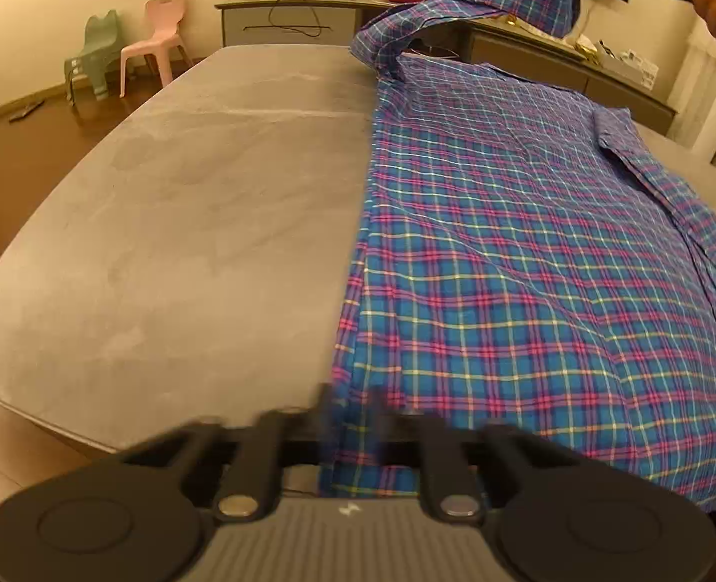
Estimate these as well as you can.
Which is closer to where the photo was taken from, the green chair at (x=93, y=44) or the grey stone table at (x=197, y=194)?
The grey stone table.
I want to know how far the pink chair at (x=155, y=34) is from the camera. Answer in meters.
1.596m.
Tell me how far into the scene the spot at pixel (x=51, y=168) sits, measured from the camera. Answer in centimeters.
126.1cm.
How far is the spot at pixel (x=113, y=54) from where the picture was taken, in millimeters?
1563mm.
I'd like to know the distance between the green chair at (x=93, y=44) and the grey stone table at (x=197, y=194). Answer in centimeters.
248.7cm.
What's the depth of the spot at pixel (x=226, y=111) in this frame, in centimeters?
39.2cm.
